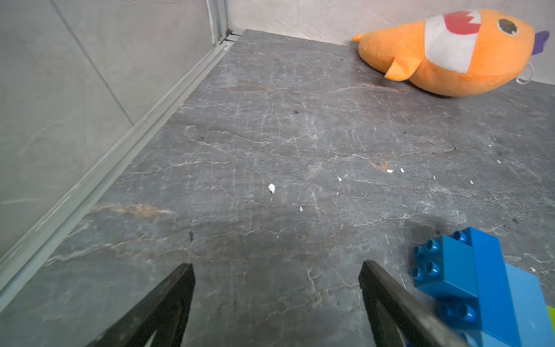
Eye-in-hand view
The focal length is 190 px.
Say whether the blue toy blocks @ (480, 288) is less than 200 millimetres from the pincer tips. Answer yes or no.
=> yes
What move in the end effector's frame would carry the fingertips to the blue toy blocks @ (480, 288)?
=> right: 132 millimetres, down: 35 millimetres, forward: 16 millimetres
